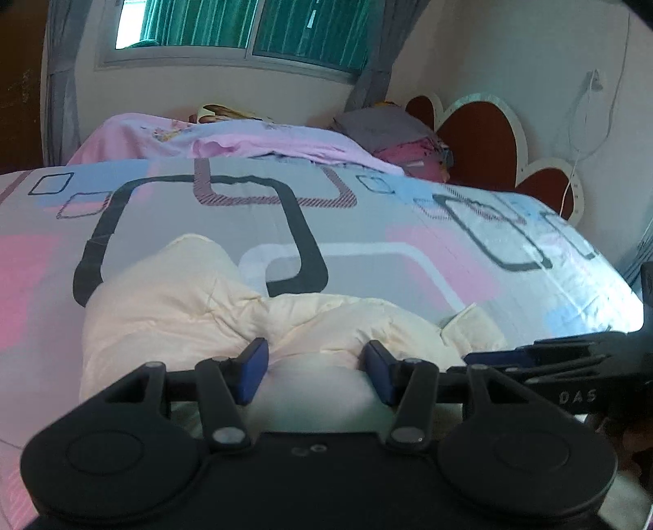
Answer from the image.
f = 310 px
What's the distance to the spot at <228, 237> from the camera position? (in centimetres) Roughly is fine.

31 cm

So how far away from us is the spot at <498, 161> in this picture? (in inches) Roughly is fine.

55 in

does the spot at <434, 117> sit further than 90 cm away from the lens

yes

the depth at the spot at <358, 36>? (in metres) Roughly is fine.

1.56 m

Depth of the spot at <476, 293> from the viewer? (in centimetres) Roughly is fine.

36 cm

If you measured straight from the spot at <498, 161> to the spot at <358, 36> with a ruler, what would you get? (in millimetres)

1229 mm

